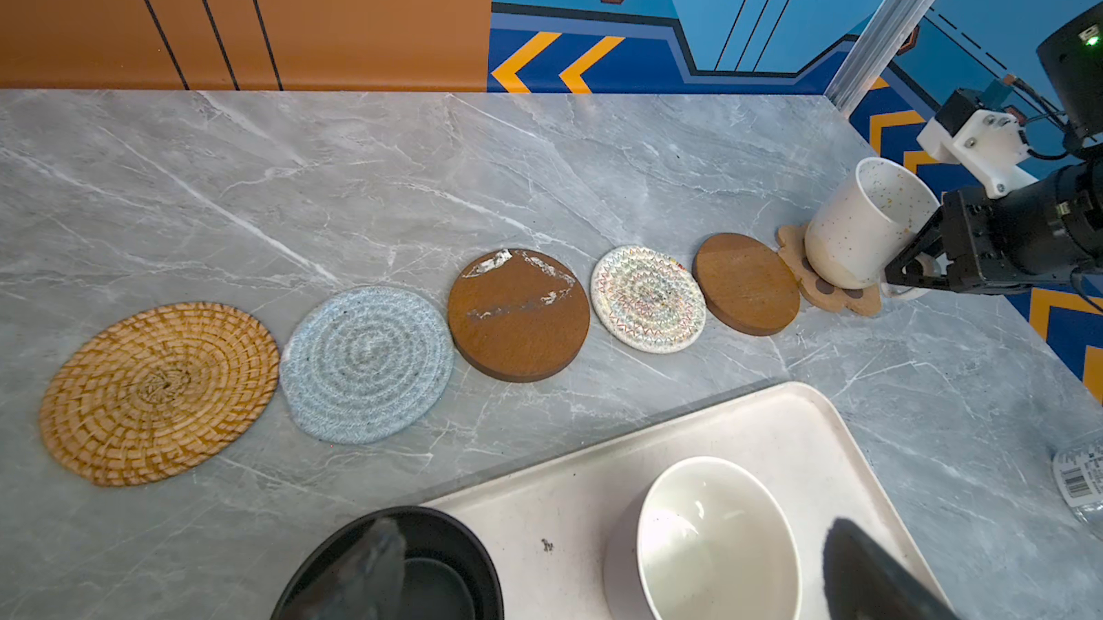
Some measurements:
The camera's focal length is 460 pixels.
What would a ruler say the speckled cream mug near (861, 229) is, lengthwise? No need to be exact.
roughly 5 inches
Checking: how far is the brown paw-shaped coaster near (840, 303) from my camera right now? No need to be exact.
roughly 19 inches
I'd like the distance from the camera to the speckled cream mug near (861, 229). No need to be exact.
roughly 16 inches
